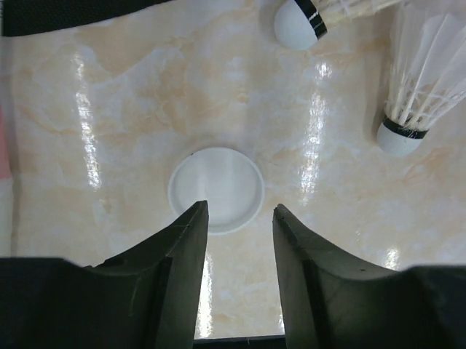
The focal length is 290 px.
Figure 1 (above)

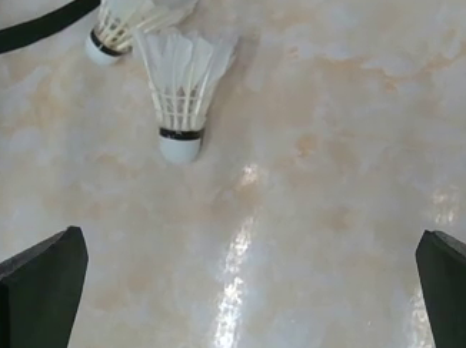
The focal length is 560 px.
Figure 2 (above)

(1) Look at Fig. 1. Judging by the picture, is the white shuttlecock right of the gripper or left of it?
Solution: Right
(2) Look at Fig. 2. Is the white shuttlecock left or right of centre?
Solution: Left
